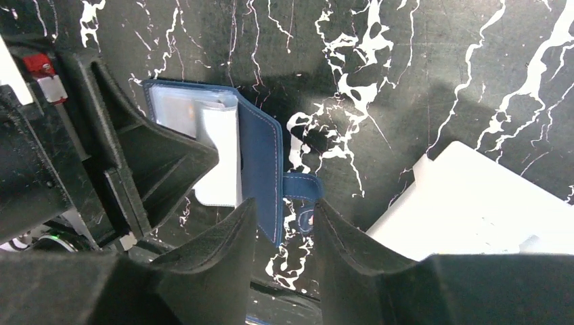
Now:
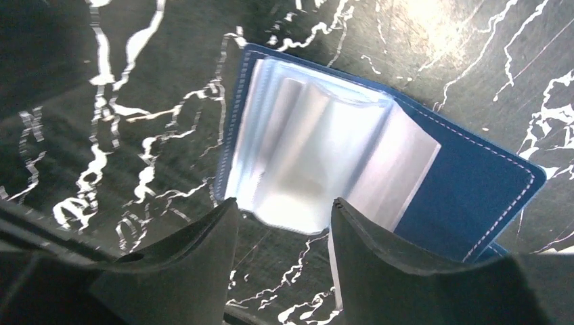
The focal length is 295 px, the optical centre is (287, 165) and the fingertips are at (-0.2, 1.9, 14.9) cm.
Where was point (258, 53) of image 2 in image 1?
[148, 84]
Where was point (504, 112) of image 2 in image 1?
[302, 58]
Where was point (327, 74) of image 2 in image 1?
[185, 88]
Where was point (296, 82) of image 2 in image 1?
[171, 98]
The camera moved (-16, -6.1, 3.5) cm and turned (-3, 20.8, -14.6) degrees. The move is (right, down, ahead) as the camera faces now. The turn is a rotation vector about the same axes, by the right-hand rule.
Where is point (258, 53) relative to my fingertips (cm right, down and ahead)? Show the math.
In image 1: (148, 84)
Lens distortion: small
With the camera's turn undone = (148, 84) rotated by (3, -20.8, 14.6) degrees = (17, -18)
Parallax in x = 17 - 258 = -241 px
Pixels from centre = 17 - 287 = -270 px
Depth = (focal length · move right - pixels from centre · move ahead) / parallax = (295 · (-16) - (-270) · 3.5) / (-241) = (-4720 - (-945)) / (-241) = -3775 / (-241) = 15.7 cm
Right of the camera = (x - centre x) · depth / focal length = (258 - 287) · 15.7 / 295 = -1.5 cm
Down from the camera = (y - centre y) · depth / focal length = (53 - 165) · 15.7 / 295 = -6.0 cm
From the fingertips = (right, down, depth) - fingertips = (-1.5, -6.0, 15.7) - (-0.2, 1.9, 14.9) = (-1.3, -7.9, 0.8) cm
Between the fingers? no
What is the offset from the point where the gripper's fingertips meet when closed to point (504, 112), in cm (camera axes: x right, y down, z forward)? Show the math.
In image 1: (302, 58)
Lens distortion: small
With the camera's turn undone = (302, 58) rotated by (3, -20.8, 14.6) degrees = (223, 30)
Parallax in x = 223 - 504 = -281 px
Pixels from centre = 223 - 287 = -64 px
Depth = (focal length · move right - pixels from centre · move ahead) / parallax = (295 · (-16) - (-64) · 3.5) / (-281) = (-4720 - (-224)) / (-281) = -4496 / (-281) = 16.0 cm
Right of the camera ≈ 12.0 cm
Down from the camera ≈ -2.9 cm
From the fingertips = (right, down, depth) - fingertips = (12.0, -2.9, 16.0) - (-0.2, 1.9, 14.9) = (12.2, -4.8, 1.1) cm
Between the fingers? no
